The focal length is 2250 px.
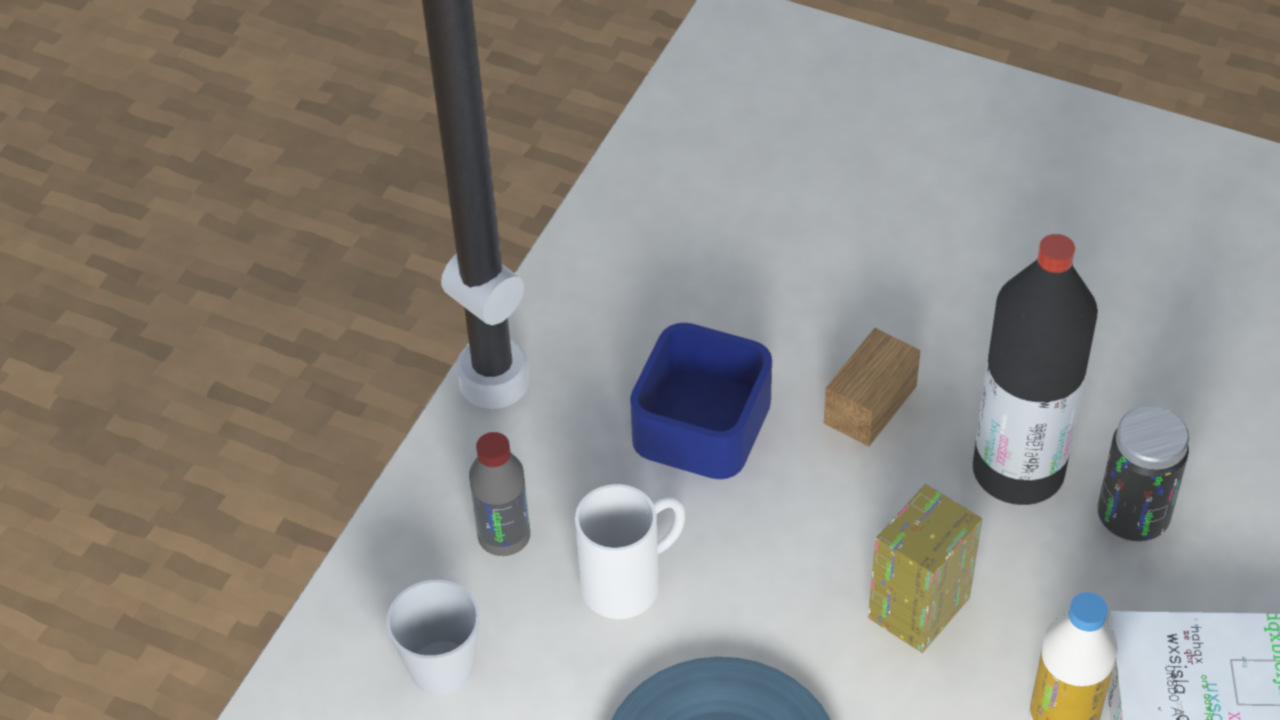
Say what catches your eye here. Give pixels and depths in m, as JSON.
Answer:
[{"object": "block", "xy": [871, 386], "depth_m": 2.133}]

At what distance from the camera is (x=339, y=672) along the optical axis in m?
2.013

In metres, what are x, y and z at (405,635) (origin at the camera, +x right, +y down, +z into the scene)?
(-0.207, 0.244, 1.990)

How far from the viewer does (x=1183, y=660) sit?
193.0 centimetres

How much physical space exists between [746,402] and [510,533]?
0.928 ft

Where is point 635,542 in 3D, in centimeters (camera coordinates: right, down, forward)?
(-0.4, 16.7, 206.1)

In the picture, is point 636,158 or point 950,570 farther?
point 636,158

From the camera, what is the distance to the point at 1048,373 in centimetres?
195.9

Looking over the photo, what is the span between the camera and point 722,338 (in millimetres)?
2165

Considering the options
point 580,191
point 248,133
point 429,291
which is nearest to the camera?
point 580,191

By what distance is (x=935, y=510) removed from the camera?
1953 mm

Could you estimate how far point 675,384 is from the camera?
7.247 ft

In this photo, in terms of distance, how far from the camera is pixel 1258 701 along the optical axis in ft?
6.242

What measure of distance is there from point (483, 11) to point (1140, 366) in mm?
1658

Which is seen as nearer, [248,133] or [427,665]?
[427,665]

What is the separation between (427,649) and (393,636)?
0.086 m

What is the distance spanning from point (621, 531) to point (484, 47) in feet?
5.345

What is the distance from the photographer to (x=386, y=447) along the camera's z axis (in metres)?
3.034
